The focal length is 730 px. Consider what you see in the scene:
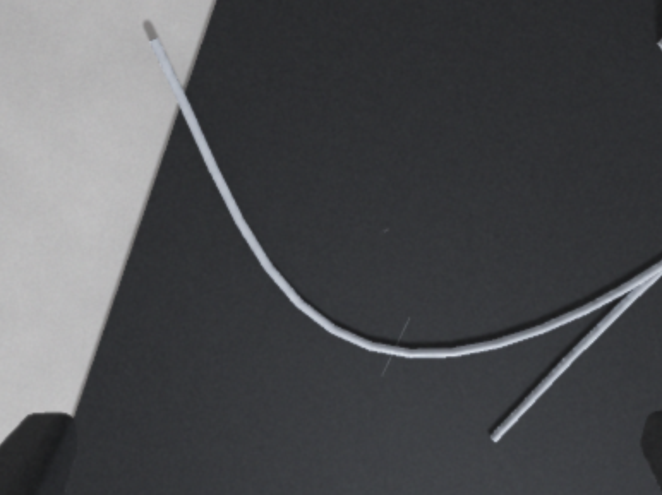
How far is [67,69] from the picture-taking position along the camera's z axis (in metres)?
0.282

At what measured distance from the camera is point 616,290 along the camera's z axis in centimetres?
36.2

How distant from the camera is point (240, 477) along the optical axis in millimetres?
369

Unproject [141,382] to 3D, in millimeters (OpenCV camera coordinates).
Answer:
(-88, 63, 339)

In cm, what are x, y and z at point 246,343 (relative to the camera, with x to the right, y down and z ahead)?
(-4.0, 4.5, 34.1)

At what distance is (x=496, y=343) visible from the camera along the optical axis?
36.0 cm

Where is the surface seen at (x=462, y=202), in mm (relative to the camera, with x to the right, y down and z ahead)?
(59, -20, 333)

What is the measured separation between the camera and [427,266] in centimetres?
34.2

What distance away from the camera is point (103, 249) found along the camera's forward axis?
1.027 feet

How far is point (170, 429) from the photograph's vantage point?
0.352 m

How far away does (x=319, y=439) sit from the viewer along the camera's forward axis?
36.9 cm

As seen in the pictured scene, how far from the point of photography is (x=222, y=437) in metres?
0.359
